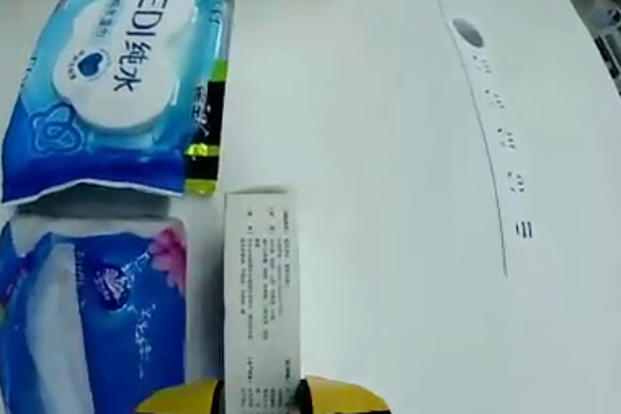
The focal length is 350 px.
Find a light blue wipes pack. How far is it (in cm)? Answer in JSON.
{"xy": [108, 105], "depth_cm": 15.1}
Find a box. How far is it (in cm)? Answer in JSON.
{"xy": [262, 269], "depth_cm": 13.6}
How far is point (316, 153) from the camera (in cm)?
20.7
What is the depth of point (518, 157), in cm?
24.6
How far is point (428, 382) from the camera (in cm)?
18.9
